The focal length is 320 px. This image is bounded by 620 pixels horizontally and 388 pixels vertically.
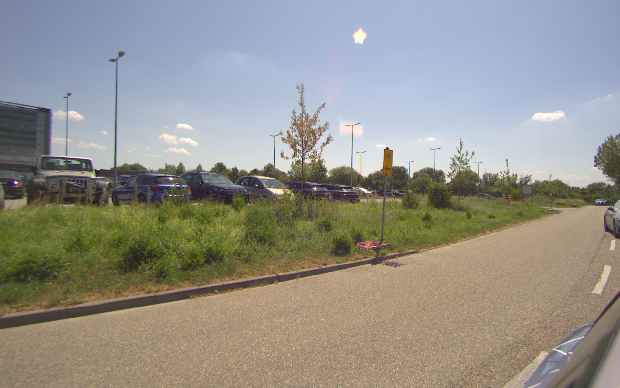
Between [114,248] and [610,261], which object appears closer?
[114,248]

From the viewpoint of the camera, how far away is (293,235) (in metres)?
8.10

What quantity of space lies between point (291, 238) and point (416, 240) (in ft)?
12.4

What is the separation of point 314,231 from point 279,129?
432cm

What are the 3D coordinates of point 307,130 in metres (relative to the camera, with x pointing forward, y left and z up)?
(10.93, -0.07, 1.97)

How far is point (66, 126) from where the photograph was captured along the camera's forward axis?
3554cm

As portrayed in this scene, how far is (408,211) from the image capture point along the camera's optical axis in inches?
593

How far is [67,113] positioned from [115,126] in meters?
17.1

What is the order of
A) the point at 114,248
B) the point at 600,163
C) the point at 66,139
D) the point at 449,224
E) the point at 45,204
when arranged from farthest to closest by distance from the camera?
the point at 600,163, the point at 66,139, the point at 449,224, the point at 45,204, the point at 114,248

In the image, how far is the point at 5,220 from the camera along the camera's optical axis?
272 inches

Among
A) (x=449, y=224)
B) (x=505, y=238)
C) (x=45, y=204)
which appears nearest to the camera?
(x=45, y=204)

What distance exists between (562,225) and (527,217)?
12.2ft

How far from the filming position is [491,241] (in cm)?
1066

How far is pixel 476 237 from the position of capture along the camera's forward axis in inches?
453

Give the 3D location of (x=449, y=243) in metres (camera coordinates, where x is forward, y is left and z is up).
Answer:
(10.02, -4.48, -1.60)

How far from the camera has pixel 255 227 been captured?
25.8 ft

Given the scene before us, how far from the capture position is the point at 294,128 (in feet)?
36.4

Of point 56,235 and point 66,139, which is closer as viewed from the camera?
point 56,235

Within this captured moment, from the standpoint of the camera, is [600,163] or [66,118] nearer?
[66,118]

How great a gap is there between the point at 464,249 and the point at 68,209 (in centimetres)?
1062

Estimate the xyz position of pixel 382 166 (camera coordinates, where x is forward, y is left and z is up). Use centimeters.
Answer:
(834, -199, 59)

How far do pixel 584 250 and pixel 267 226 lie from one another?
8713mm

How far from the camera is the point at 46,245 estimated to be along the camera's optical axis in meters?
5.48
